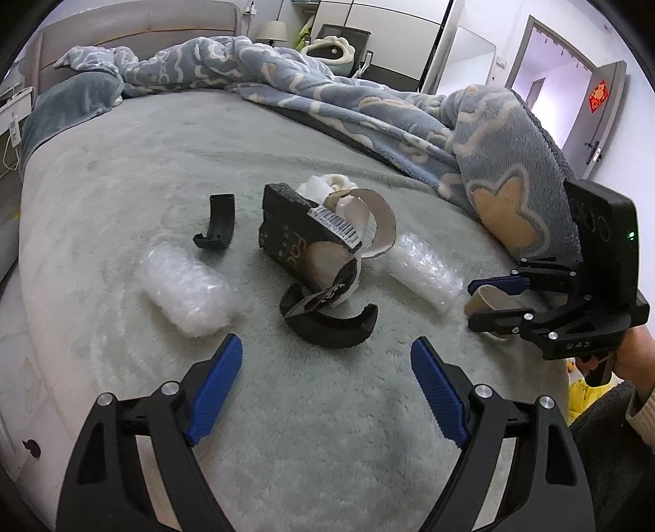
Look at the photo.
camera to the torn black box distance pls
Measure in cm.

13.8 cm

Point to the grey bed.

(123, 163)

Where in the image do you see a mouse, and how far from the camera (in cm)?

I can't answer that: there isn't a mouse in the photo.

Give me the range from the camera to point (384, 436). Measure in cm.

10.7 cm

